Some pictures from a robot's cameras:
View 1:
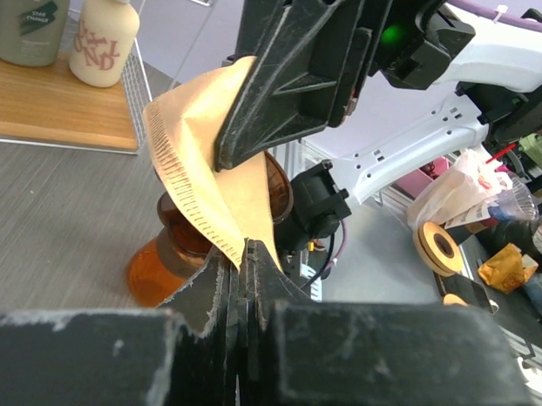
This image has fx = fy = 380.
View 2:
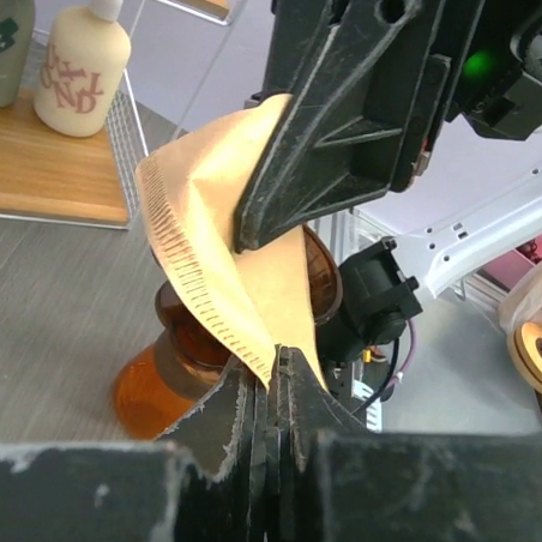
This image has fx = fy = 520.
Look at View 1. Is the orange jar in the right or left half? Left.
